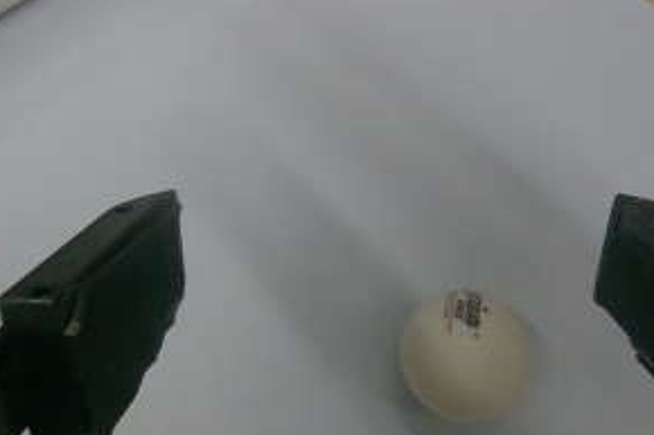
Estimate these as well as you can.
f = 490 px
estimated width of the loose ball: 38 millimetres
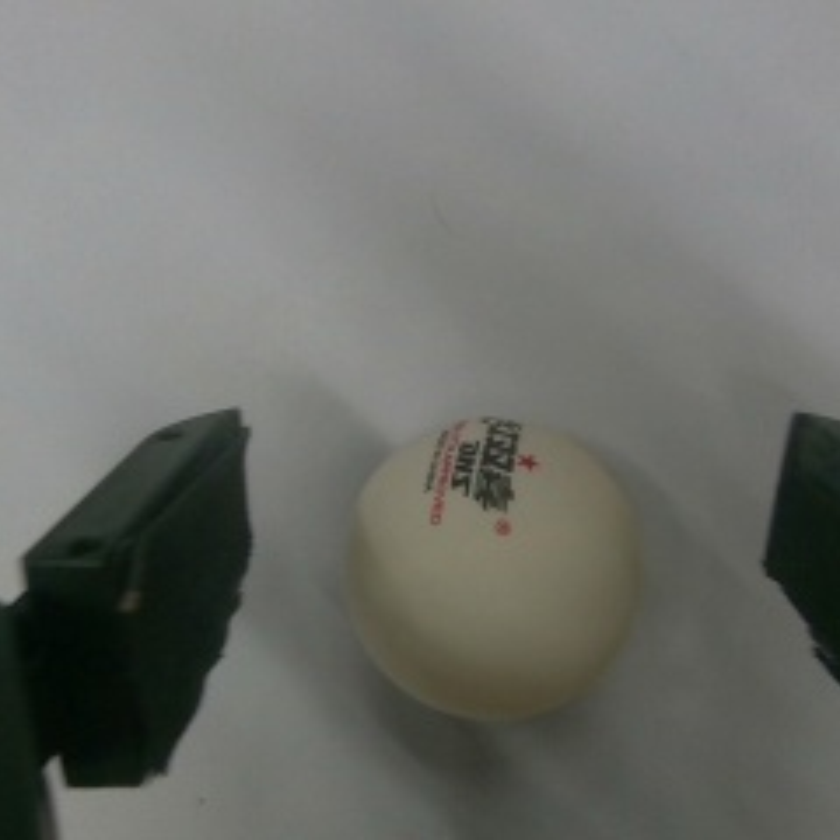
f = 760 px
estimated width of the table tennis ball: 36 millimetres
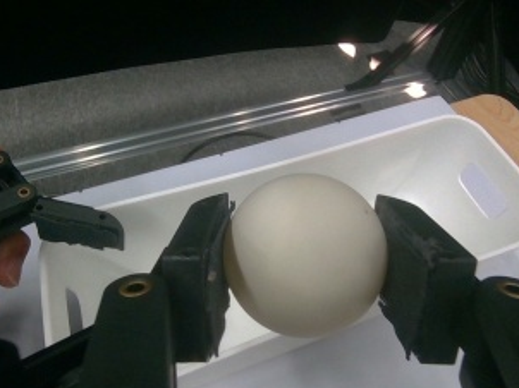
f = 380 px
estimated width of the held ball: 37 millimetres
